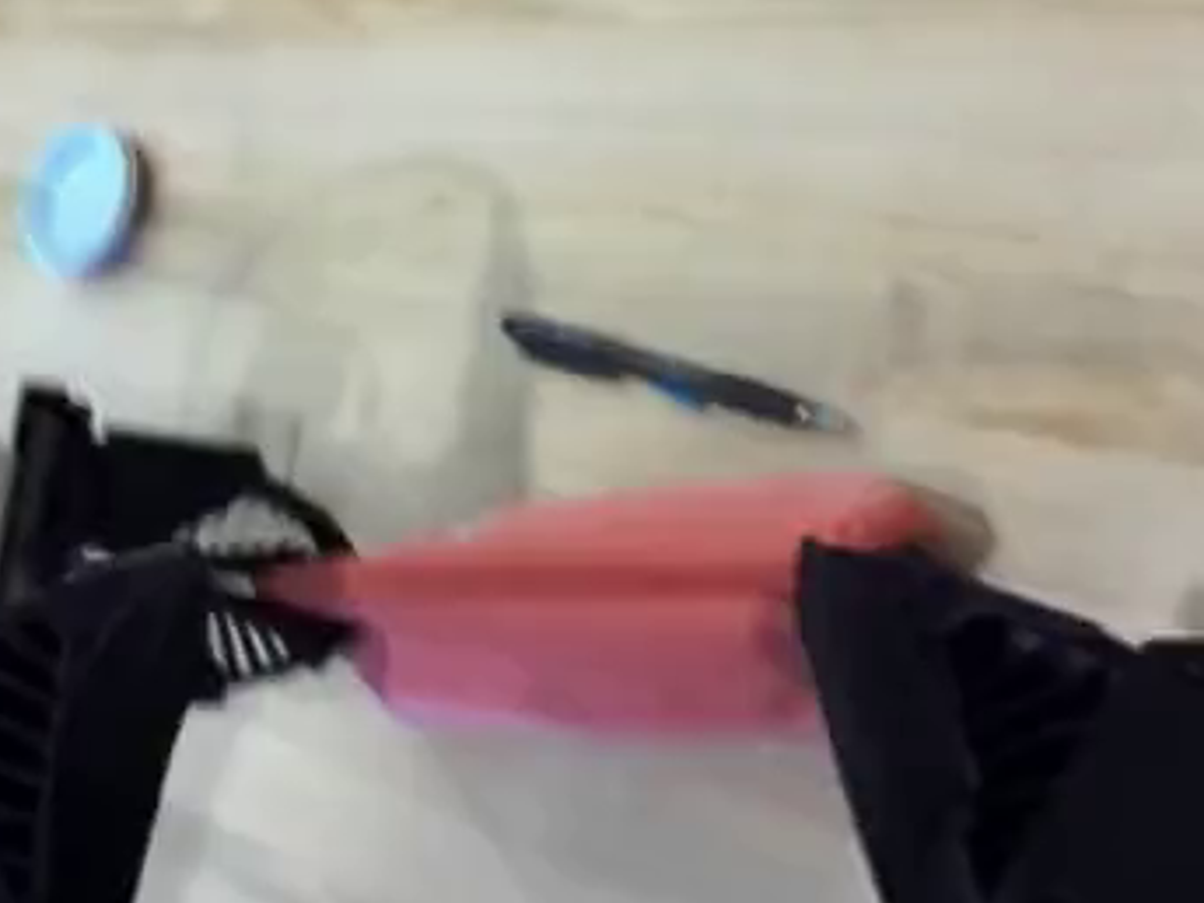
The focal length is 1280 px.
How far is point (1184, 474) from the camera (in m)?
0.37
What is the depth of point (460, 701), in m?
0.46
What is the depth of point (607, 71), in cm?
50.1
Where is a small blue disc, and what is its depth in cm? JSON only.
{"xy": [89, 201], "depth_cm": 65.2}
